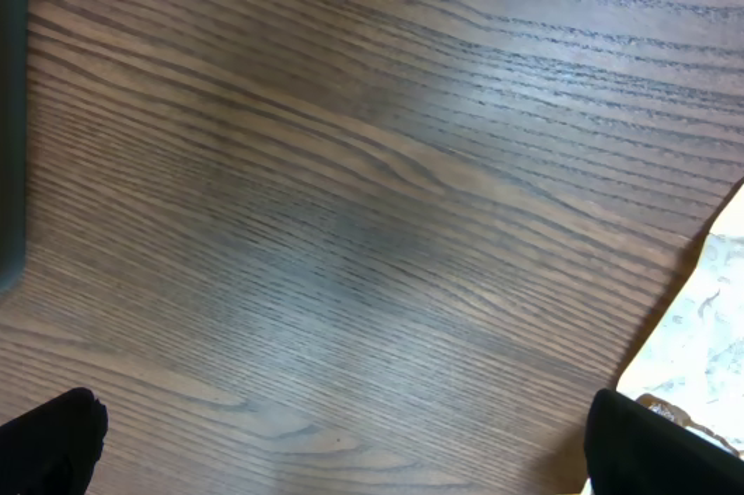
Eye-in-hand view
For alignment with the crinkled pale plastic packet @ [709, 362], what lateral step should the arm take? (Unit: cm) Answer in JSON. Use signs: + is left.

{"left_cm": -15.9}

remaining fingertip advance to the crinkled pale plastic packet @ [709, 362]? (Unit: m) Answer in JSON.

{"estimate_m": 0.082}

